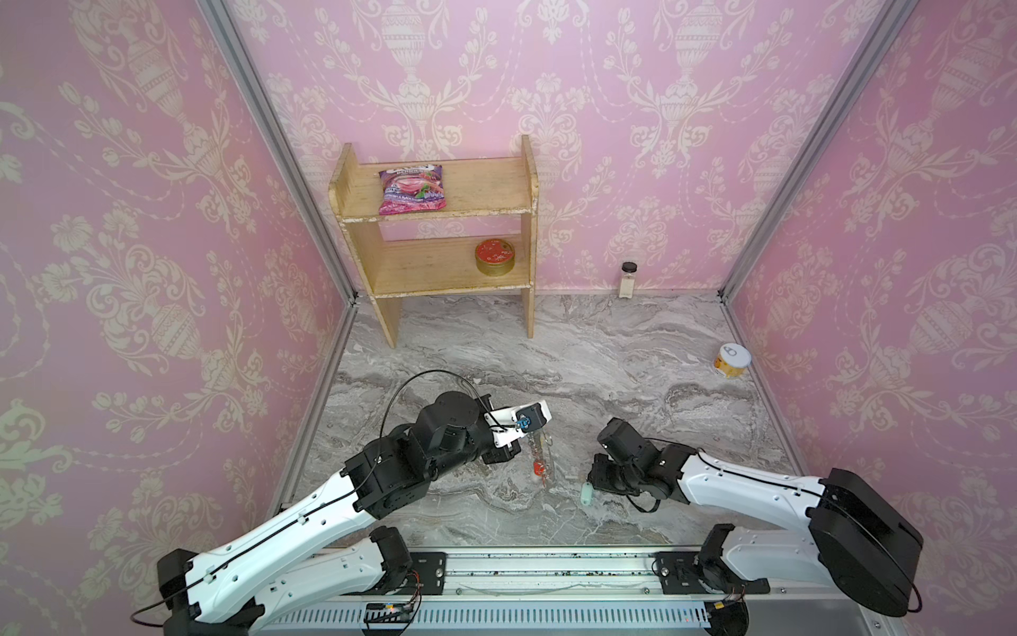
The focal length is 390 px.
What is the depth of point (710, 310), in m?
1.203
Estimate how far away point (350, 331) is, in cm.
115.9
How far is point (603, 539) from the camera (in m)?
0.789
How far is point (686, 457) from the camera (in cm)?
61.1
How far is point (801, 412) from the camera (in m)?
0.958
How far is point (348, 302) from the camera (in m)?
1.277
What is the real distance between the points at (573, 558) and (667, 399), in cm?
44.0
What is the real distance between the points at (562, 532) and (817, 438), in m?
0.632
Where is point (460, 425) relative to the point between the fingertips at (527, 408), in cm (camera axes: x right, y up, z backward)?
-8.5, 1.9, 19.6
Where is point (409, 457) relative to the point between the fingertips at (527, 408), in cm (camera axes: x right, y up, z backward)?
-15.7, -3.3, 15.3
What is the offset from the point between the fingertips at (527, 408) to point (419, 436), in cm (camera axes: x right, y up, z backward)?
-13.7, 0.2, 18.3
